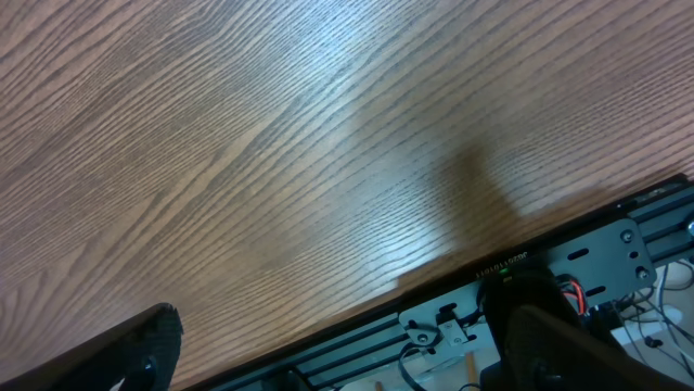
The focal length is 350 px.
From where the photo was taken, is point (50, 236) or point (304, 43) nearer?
point (304, 43)

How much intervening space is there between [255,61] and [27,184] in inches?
10.18

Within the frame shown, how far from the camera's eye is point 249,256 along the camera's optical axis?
0.34m

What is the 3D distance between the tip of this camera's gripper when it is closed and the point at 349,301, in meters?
0.26

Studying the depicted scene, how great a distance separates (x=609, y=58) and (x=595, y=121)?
0.04 metres

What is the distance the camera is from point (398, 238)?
314 mm

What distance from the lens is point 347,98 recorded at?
0.27 metres

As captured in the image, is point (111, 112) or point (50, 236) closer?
point (111, 112)

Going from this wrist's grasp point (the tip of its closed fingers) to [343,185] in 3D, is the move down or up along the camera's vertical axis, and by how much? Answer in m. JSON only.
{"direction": "up", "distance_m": 0.042}

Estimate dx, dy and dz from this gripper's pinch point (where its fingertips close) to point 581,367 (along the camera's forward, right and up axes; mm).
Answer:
(-28, 46, 1)

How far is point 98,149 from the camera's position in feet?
1.01

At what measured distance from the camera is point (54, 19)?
270 mm

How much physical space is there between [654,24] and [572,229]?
0.500ft

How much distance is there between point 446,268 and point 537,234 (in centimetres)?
8.0

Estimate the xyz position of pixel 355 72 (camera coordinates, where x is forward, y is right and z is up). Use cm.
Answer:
(26.4, 0.8, 9.1)

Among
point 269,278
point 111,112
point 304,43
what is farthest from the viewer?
point 269,278

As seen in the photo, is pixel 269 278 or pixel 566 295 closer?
pixel 566 295

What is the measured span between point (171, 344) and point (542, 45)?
27.9cm

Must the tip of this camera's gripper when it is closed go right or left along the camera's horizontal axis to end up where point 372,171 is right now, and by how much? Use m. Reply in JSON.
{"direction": "right", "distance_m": 0.024}

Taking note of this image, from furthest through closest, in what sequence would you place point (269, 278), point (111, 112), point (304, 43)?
point (269, 278), point (111, 112), point (304, 43)

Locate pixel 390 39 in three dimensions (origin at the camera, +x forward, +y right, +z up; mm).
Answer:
(253, 34, 111)

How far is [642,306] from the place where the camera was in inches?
11.29

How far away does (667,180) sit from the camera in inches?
10.56

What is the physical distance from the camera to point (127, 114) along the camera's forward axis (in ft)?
0.96

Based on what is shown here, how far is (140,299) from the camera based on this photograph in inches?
14.66

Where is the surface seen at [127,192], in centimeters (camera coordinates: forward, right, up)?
(32.4, -20.1, 0.1)

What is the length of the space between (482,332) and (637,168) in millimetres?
188
